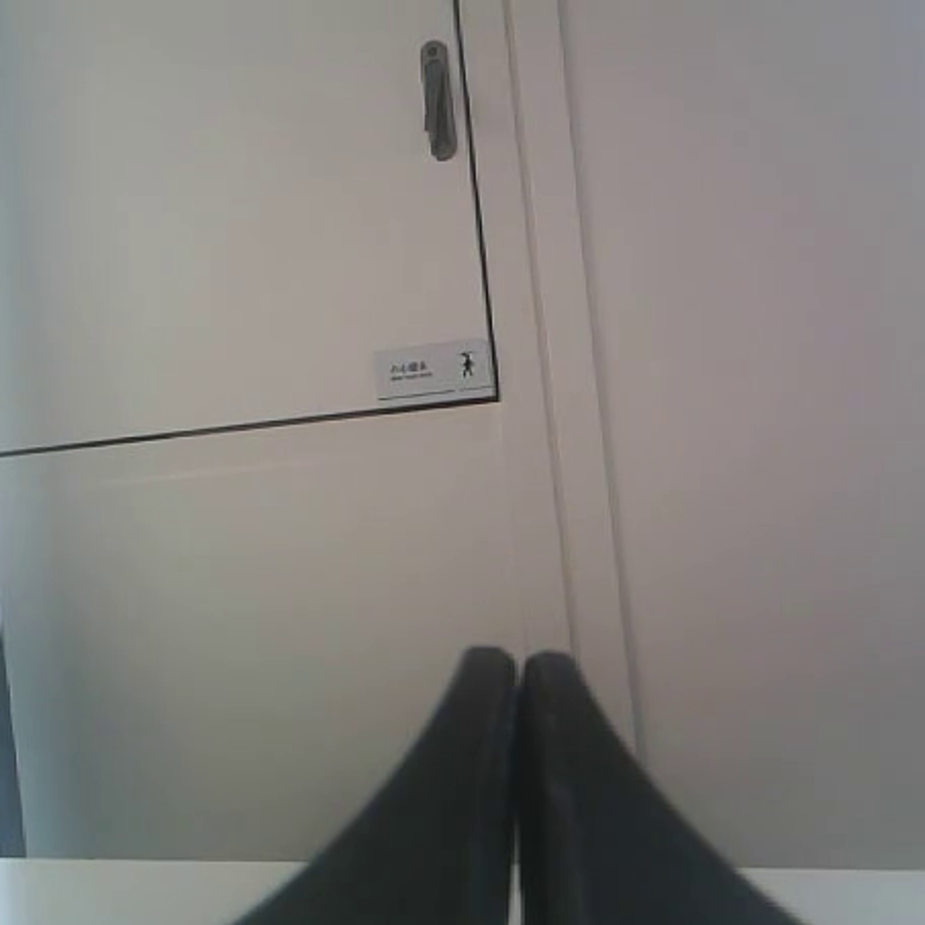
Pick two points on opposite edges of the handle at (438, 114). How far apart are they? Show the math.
Actual span ~ 12.7 cm
Opposite edges: (431, 41), (444, 161)
Apparent span = sqrt((444 - 431)**2 + (161 - 41)**2) = 121 px
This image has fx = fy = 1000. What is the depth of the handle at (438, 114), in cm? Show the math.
Distance from the camera = focal length * actual span / apparent span = 1000 * 12.7 / 121 = 105.0 cm
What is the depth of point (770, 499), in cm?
101.1
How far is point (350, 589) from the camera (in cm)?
117.7
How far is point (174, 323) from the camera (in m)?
1.23
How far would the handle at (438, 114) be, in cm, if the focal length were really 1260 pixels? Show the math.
Distance from the camera = focal length * actual span / apparent span = 1260 * 12.7 / 121 = 132.2 cm
